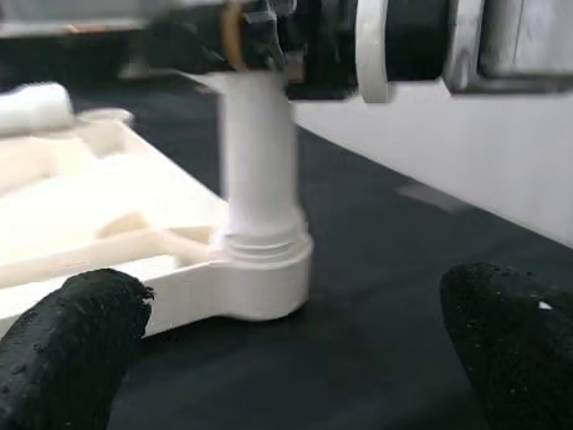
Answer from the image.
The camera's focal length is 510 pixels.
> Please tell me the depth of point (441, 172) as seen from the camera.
About 46.7 centimetres.
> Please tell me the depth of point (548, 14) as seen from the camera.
About 18.1 centimetres.
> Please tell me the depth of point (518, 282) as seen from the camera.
About 8.5 centimetres.
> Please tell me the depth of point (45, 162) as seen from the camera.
About 41.3 centimetres.
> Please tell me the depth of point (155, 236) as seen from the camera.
About 28.0 centimetres.
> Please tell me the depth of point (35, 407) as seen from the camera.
About 5.8 centimetres.
